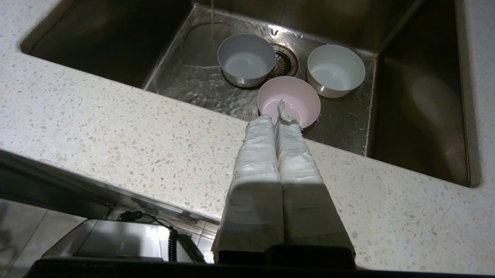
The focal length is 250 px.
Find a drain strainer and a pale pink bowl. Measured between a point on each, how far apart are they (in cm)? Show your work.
Drain strainer: pixel (286, 66), depth ~ 57.7 cm
Pale pink bowl: pixel (287, 88), depth ~ 52.7 cm
Difference in the image plane ~ 6.0 cm
Depth difference = 57.7 - 52.7 = 5.0 cm
Distance = sqrt(difference in the image plane**2 + depth difference**2) = sqrt(6.0**2 + 5.0**2) = 7.8 cm
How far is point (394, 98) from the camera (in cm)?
46.6
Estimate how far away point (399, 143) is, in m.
0.397
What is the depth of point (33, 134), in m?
0.219
